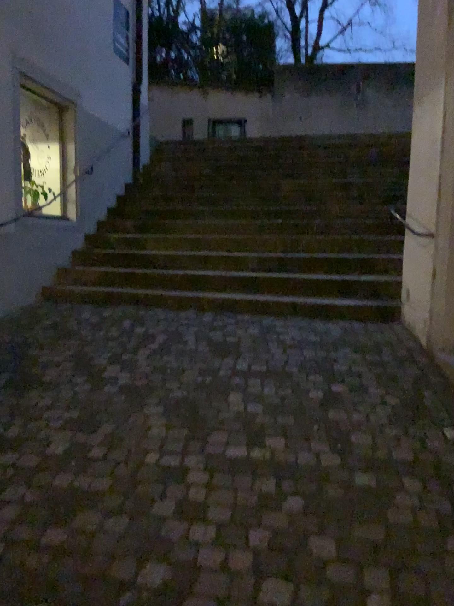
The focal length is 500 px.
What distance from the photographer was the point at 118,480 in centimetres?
208

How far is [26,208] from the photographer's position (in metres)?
4.51

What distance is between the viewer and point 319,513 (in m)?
1.86

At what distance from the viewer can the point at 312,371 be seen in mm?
3137

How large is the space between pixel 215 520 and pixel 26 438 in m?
1.10

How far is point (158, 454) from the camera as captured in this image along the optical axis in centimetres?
226

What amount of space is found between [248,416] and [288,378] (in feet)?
1.77

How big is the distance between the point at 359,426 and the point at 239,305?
2206 mm

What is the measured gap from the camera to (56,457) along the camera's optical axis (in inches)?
88.5

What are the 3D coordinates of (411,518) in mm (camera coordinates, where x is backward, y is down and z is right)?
(-1851, 823, 688)

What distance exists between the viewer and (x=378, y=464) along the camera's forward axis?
7.15 feet

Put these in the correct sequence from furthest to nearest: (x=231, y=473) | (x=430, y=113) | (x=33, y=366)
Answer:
(x=430, y=113), (x=33, y=366), (x=231, y=473)

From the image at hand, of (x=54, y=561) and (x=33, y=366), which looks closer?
(x=54, y=561)

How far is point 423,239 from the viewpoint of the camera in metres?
3.71

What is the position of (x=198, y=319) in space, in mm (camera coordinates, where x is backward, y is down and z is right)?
(-4258, 198, -234)

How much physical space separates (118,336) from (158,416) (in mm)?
1410

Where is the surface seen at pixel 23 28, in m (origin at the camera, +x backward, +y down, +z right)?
(-4.37, -2.34, -1.77)

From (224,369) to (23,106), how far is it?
9.87 ft

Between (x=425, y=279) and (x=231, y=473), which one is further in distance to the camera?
(x=425, y=279)

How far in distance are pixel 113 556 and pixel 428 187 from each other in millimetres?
3187

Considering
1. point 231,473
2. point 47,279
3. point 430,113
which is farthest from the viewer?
point 47,279

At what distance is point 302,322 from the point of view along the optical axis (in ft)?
13.8

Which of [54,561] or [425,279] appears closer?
[54,561]
